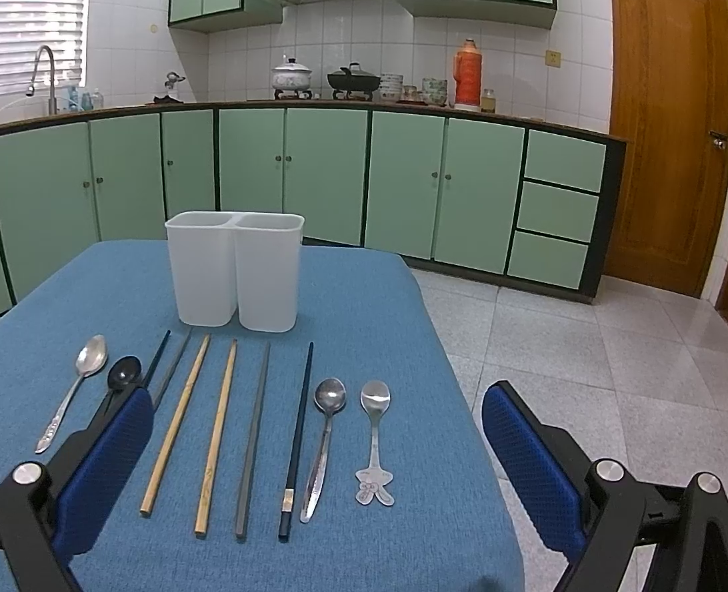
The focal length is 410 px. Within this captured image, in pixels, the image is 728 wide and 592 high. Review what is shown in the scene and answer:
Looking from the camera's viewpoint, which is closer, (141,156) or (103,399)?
(103,399)

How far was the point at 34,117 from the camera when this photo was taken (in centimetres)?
141.4

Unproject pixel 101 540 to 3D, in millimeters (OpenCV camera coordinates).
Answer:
(-166, 168, 193)

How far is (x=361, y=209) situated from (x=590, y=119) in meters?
1.422

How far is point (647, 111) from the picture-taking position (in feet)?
5.720

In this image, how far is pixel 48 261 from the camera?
132.5 centimetres

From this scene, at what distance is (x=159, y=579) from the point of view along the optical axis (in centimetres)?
18.3

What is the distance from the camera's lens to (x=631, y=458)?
93.1cm

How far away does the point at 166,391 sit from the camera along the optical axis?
0.345 meters

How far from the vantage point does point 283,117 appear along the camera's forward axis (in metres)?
1.982

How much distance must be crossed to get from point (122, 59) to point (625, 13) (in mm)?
2998

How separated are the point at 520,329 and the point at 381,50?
70.14 inches

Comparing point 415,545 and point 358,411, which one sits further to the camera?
point 358,411

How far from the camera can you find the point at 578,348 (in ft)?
4.804

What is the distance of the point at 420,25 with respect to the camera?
6.611ft

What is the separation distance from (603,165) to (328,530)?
5.994ft

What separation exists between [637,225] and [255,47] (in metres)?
2.755

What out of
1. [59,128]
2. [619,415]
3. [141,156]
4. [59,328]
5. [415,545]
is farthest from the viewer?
[141,156]

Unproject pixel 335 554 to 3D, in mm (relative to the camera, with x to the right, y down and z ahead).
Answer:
(-13, 167, 226)

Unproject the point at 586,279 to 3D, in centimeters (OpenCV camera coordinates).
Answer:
(106.4, -6.2, 174.9)

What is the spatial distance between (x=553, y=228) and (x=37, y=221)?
2220mm

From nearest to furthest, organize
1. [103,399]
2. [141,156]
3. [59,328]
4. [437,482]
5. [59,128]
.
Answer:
[437,482] < [103,399] < [59,328] < [59,128] < [141,156]
